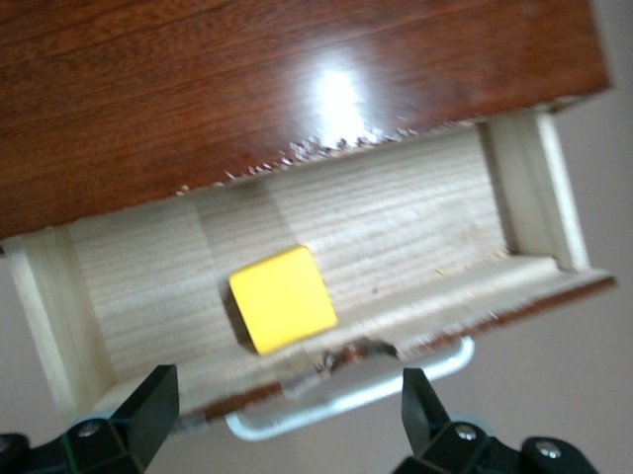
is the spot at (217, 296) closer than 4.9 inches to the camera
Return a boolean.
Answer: False
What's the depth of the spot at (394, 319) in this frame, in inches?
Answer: The distance from the camera to the spot at (394, 319) is 9.3 inches.
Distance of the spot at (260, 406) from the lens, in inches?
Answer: The distance between the lens and the spot at (260, 406) is 10.0 inches.
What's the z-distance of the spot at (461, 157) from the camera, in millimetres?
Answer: The spot at (461, 157) lies at roughly 279 millimetres from the camera.
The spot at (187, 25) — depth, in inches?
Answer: From the lens, the spot at (187, 25) is about 6.8 inches away.
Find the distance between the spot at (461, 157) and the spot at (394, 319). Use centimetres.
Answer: The segment joining the spot at (461, 157) and the spot at (394, 319) has a length of 13.0 centimetres.
